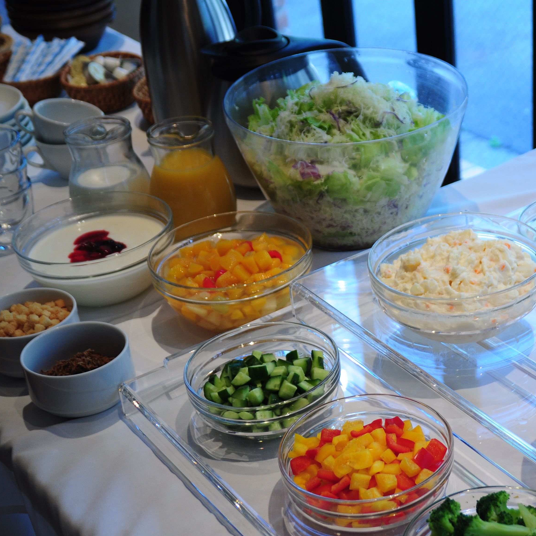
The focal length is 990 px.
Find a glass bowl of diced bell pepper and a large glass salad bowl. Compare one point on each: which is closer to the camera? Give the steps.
Glass bowl of diced bell pepper: at (365, 464), depth ≈ 76.9 cm
Large glass salad bowl: at (348, 138), depth ≈ 107.9 cm
Depths: 76.9 < 107.9
Closer: glass bowl of diced bell pepper
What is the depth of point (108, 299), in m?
1.084
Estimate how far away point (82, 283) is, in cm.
105.2
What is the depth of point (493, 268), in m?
0.962
